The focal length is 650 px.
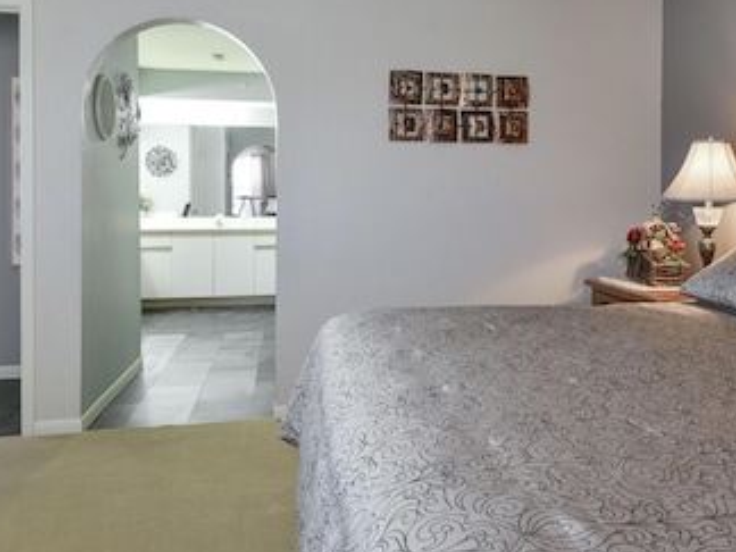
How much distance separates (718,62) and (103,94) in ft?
10.5

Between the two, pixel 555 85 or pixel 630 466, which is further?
pixel 555 85

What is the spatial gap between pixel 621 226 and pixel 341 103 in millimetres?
1728

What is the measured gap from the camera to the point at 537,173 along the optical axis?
356 centimetres

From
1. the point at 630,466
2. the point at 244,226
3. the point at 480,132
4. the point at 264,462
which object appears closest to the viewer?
the point at 630,466

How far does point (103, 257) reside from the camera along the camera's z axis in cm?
372

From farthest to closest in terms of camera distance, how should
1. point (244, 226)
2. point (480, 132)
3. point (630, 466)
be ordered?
point (244, 226), point (480, 132), point (630, 466)

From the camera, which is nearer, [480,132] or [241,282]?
[480,132]

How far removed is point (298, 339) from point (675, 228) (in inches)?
79.4

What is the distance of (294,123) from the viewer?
11.1 feet

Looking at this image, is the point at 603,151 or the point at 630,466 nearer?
the point at 630,466

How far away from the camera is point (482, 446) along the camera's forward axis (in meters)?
1.05

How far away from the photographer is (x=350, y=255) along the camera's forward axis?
11.5 ft

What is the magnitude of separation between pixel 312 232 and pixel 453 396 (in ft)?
7.35

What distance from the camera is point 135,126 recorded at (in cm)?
425

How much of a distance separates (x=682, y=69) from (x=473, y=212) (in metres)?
1.40

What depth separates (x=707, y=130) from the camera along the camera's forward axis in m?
3.16

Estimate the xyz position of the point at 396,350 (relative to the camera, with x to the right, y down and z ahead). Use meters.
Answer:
(0.08, 0.19, 1.70)

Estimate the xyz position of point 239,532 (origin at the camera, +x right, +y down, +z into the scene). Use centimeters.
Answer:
(-42, 86, 238)

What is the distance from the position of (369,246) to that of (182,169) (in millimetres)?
4194

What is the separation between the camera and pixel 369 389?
1.40m

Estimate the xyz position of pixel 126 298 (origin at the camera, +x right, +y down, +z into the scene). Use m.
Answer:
(-1.44, 0.12, 4.20)

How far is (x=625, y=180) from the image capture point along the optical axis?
3.60 metres
